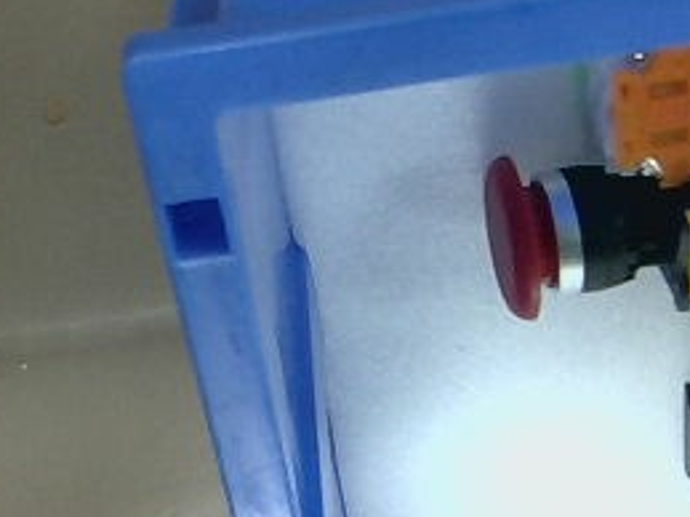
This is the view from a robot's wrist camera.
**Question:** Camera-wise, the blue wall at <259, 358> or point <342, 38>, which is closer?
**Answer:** point <342, 38>

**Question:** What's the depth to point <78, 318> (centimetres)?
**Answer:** ~35.5 cm

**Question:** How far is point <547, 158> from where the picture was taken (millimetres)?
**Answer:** ~304 mm

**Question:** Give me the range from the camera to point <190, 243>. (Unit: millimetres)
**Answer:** ~180 mm

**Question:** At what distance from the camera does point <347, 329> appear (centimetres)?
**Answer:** ~33.2 cm

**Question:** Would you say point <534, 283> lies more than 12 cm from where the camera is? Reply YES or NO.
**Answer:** YES

